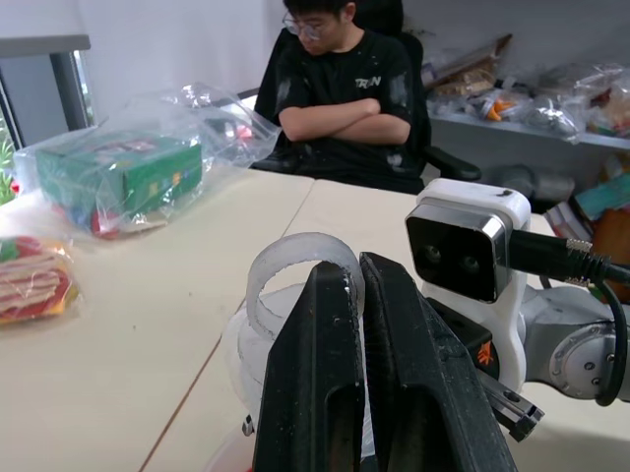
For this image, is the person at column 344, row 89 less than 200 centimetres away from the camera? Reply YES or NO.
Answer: YES
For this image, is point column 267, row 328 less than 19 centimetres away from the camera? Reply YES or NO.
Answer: YES
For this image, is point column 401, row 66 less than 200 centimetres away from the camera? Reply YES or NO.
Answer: YES
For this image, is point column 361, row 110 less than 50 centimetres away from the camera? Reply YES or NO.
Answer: NO
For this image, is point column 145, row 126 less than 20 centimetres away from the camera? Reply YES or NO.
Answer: NO
